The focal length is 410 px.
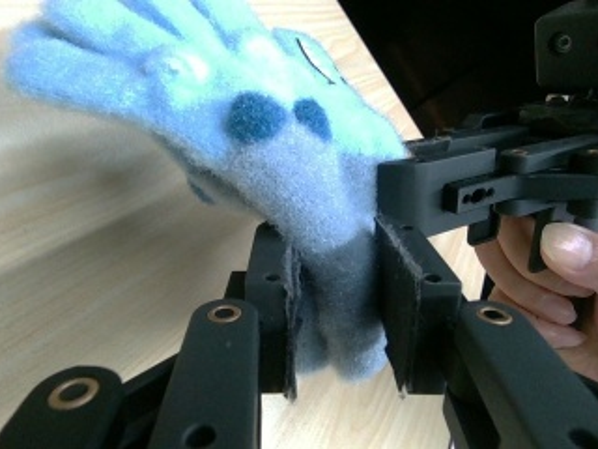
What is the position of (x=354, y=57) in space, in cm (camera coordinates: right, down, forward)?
(5.4, -16.4, 39.6)

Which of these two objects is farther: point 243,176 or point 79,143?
point 79,143

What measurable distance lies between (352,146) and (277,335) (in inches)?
1.92

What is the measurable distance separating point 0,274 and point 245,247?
0.097 meters

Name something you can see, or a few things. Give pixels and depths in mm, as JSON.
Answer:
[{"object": "glove", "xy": [277, 152], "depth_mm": 88}]

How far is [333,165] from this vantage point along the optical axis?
95mm

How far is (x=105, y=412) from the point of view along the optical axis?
5.1cm

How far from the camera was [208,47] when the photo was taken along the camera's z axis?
0.286ft

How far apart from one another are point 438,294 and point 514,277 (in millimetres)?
152

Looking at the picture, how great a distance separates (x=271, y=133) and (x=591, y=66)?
15.3 cm

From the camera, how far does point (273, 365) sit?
7.7 cm

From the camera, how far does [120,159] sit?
0.162m

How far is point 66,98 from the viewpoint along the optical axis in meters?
0.078

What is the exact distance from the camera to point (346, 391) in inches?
7.82

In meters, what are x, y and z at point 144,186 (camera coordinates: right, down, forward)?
(-0.063, -0.016, 0.166)

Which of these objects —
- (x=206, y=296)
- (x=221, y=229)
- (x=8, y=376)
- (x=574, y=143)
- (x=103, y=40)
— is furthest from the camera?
(x=221, y=229)

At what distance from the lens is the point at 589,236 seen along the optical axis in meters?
0.150

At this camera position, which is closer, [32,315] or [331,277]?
[331,277]
